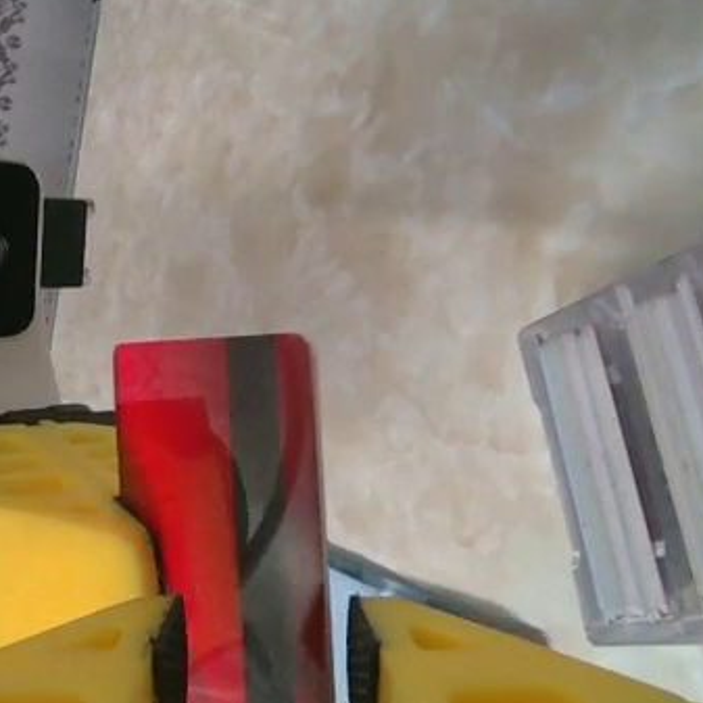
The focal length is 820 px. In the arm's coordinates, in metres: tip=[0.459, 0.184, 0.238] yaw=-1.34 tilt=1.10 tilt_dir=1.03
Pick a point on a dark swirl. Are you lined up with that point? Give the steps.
Dark swirl: pixel (265, 526)
Where the gripper would land if lowered straight down: (330, 629)
Gap right in the image ≈ -0.006 m
Gap up in the image ≈ 0.012 m
Image right, in the arm's axes = (cos(yaw), sin(yaw)) = (cos(-1.34), sin(-1.34)) = (0.229, -0.973)
Image up, in the arm's axes = (-sin(yaw), cos(yaw)) = (0.973, 0.229)
Move = gap right * image right + gap up * image up = -0.006 * (0.229, -0.973) + 0.012 * (0.973, 0.229) = (0.010, 0.009) m
Goal = tip + move = (0.459, 0.184) + (0.010, 0.009) = (0.469, 0.193) m
Distance to move = sqrt(0.010^2 + 0.009^2) = 0.013 m
Lined up (within 0.02 m)? 0.013 < 0.02, so yes
